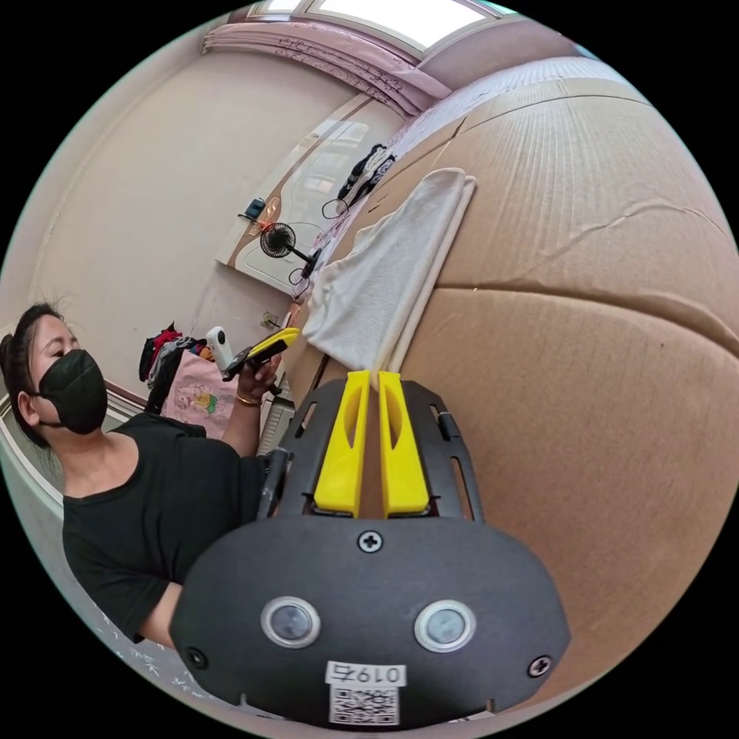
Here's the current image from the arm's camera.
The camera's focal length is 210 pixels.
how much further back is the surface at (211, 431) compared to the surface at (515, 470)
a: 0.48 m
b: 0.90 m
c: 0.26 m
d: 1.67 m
d
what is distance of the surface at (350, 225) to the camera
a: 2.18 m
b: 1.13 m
b
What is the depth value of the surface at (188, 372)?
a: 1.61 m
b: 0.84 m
a
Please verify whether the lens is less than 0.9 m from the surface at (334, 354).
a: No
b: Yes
b
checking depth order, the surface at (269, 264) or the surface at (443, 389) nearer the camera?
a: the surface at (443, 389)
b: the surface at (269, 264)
a
